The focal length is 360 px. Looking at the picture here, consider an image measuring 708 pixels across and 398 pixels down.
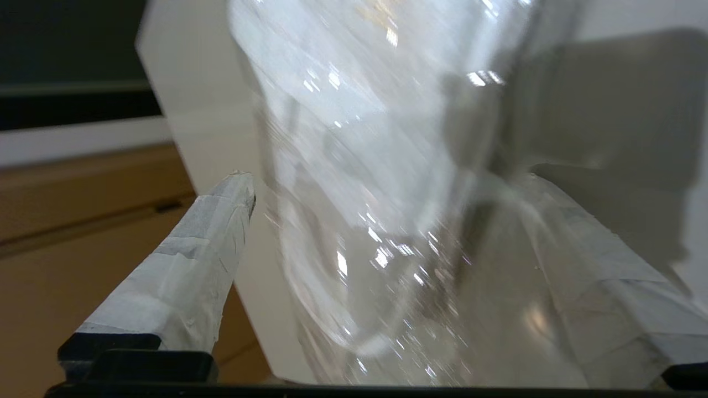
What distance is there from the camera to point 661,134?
11.2 centimetres

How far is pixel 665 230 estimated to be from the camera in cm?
11.9

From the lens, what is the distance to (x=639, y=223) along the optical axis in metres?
0.12

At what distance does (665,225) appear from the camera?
11.9 centimetres

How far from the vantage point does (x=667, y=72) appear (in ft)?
0.34

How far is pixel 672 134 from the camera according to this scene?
110 millimetres

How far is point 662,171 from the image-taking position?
0.12m
